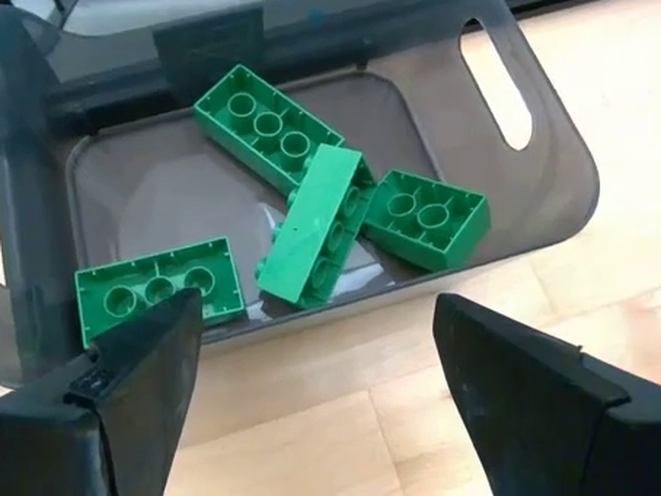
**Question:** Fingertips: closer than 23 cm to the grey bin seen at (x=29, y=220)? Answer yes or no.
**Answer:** Yes

